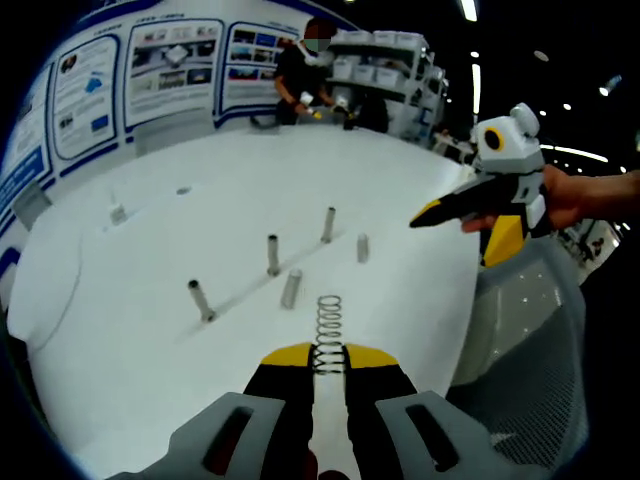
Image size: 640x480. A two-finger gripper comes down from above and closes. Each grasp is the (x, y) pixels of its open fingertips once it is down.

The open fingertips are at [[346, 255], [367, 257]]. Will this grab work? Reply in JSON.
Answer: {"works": false, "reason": "slips"}

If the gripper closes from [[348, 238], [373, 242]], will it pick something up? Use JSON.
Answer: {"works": true}

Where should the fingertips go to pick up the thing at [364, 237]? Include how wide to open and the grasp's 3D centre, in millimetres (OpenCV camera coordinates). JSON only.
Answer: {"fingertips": [[351, 243], [371, 245]], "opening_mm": 33, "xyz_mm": [62, 0, 339]}

